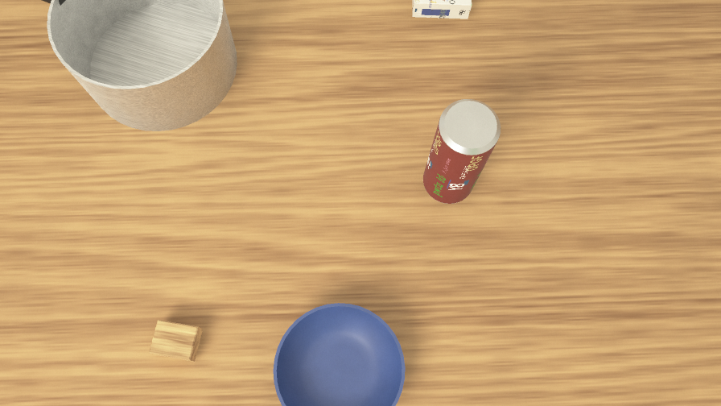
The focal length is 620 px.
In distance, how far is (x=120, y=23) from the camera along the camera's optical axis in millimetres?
708

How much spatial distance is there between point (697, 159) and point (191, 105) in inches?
21.25

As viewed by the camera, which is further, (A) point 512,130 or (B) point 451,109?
(A) point 512,130

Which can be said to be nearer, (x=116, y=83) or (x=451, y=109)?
(x=451, y=109)

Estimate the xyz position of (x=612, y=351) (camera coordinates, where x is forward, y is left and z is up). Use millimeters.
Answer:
(598, -243, -143)

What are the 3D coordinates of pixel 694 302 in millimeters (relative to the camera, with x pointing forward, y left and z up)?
(615, -332, -99)

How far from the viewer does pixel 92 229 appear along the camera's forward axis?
2.070 ft

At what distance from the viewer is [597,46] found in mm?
711

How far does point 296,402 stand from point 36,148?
386 millimetres

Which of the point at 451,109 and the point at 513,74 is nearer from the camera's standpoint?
the point at 451,109

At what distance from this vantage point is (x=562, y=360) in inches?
23.41

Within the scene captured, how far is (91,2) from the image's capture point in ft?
2.172

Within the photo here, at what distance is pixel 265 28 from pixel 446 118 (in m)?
0.289

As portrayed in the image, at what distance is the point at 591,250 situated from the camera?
631 millimetres

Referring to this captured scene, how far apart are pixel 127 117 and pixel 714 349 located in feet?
2.065

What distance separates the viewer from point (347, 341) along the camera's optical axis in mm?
594

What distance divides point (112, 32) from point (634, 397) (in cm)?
66.9

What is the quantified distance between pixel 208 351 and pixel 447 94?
36.9 centimetres

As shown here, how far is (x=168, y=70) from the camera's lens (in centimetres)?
68.9

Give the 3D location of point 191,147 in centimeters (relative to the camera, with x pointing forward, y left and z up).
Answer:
(66.3, 18.1, 6.0)

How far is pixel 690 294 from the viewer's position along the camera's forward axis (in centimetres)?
61.7
